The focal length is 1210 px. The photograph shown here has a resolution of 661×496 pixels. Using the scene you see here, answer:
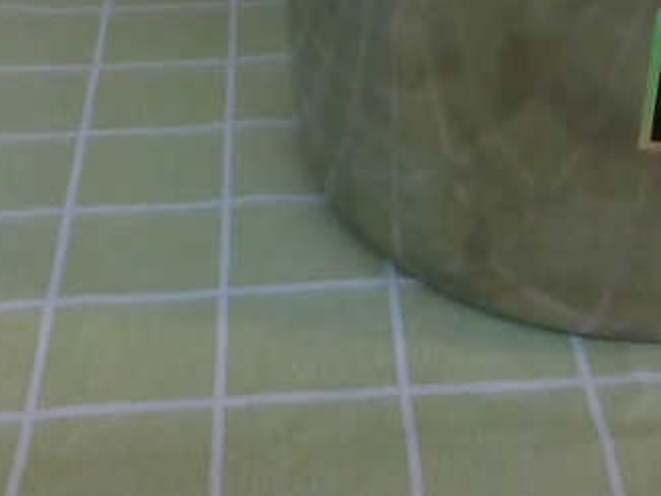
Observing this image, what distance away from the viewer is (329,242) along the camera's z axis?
1.203 ft

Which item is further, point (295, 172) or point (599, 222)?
point (295, 172)

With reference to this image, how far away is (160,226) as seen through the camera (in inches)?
14.82

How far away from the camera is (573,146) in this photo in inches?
11.01

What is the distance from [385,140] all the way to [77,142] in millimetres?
137

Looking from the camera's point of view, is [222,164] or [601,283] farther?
[222,164]

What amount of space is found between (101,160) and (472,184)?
149 millimetres

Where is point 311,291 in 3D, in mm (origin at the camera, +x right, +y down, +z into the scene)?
(-6, 12, 351)

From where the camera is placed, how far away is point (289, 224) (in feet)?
1.225

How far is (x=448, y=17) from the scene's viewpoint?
271 mm

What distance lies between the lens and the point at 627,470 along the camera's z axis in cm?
30.1

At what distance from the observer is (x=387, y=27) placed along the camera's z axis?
28.9 cm

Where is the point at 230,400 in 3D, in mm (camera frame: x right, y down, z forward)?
(-26, 40, 323)

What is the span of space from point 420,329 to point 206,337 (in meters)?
0.059

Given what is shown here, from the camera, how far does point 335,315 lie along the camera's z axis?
344 mm

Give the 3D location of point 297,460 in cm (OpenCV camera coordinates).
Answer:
(-0.8, 5.3, 30.7)

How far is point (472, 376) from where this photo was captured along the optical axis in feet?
1.069

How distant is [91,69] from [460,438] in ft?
0.697

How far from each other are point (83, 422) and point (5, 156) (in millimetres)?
123

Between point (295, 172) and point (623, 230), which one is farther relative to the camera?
point (295, 172)

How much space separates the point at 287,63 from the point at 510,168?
16.8cm
